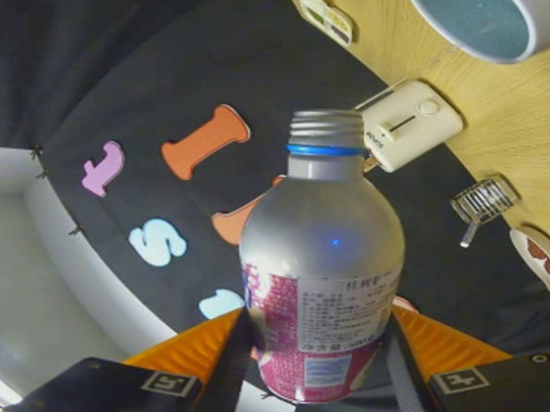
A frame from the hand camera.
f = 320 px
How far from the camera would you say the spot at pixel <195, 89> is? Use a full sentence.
By my estimate, the spot at pixel <195, 89> is 78.0cm from the camera.
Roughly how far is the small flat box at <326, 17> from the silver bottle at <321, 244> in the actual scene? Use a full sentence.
The small flat box at <326, 17> and the silver bottle at <321, 244> are 56.2cm apart.
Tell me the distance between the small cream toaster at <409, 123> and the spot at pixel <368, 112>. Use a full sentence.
The Euclidean distance from the small cream toaster at <409, 123> to the spot at pixel <368, 112> measures 6.0cm.
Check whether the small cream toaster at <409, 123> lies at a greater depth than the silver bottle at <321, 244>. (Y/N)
Y.
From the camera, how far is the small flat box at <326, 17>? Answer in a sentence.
The distance between the camera and the small flat box at <326, 17> comes out to 48.3cm.
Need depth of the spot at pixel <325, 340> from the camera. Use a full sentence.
In this image, the depth of the spot at pixel <325, 340> is roughly 10.7cm.
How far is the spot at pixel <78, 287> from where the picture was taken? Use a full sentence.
Seen from the camera, the spot at pixel <78, 287> lies at a depth of 148.7cm.
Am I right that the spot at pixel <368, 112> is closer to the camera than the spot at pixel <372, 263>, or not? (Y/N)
N.
